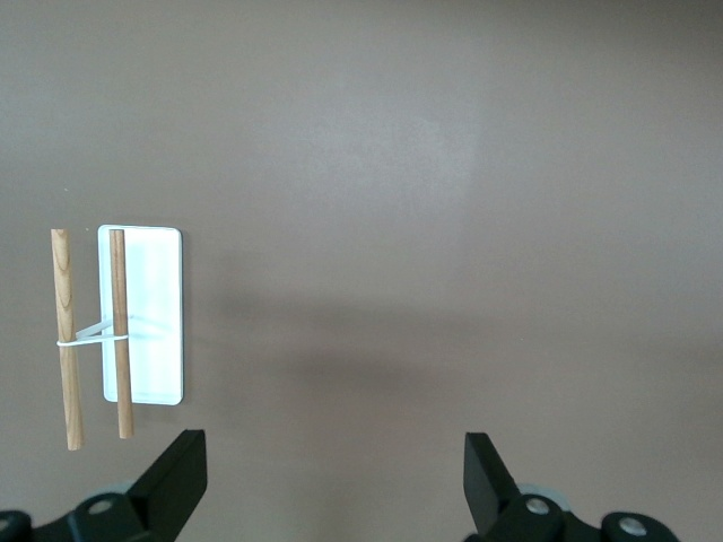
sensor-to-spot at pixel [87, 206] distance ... 55.7 cm.
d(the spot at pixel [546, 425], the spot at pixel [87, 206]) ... 67.3 cm.
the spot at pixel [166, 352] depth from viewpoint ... 58.0 cm.
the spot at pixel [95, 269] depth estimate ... 57.2 cm.
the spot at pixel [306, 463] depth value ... 61.4 cm.
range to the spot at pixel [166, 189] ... 55.2 cm.
